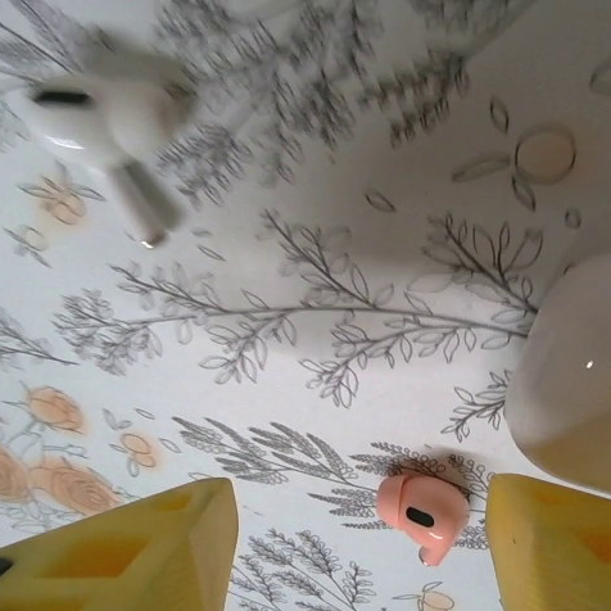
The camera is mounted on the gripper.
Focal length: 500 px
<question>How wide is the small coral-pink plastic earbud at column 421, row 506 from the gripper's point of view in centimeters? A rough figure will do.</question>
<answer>It's about 2 cm across.</answer>
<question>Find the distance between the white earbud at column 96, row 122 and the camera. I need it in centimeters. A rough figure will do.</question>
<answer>It's about 8 cm away.</answer>
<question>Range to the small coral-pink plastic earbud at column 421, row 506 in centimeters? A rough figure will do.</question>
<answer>It's 11 cm away.</answer>
